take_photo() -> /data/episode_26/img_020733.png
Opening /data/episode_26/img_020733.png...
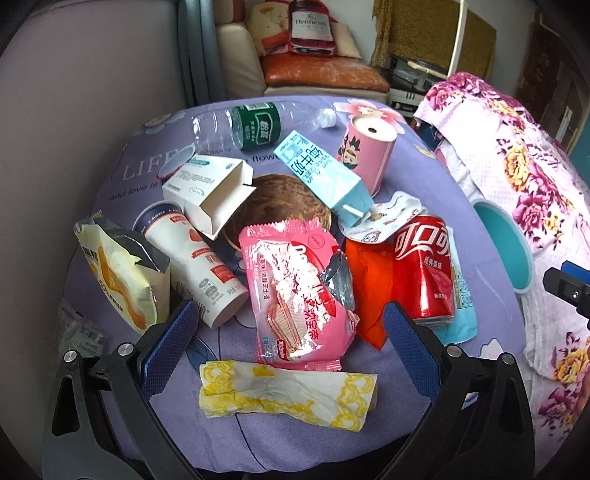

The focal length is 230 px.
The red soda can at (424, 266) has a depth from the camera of 15.4 cm.
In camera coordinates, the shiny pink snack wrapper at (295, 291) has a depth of 16.0 cm.
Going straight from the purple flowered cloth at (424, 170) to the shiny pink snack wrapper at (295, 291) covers 30.2 cm.
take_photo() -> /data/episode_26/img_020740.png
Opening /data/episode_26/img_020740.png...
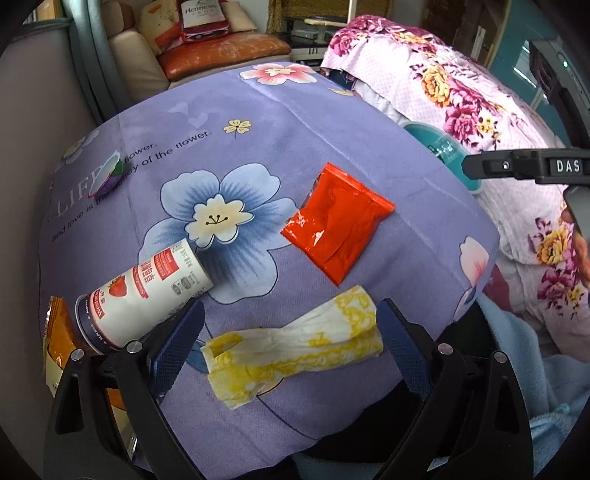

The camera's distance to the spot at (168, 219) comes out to 20.5 cm.
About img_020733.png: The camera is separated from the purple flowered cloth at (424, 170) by 30.7 cm.
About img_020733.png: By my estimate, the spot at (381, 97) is 92.6 cm from the camera.
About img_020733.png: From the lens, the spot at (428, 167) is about 31.1 cm away.
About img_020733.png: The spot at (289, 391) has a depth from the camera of 13.7 cm.
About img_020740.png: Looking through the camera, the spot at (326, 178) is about 21.8 cm away.
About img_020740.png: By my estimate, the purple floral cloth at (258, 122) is 28.9 cm from the camera.
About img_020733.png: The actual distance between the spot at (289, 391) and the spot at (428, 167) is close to 36.9 cm.
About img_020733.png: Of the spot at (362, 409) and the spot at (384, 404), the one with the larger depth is the spot at (384, 404).
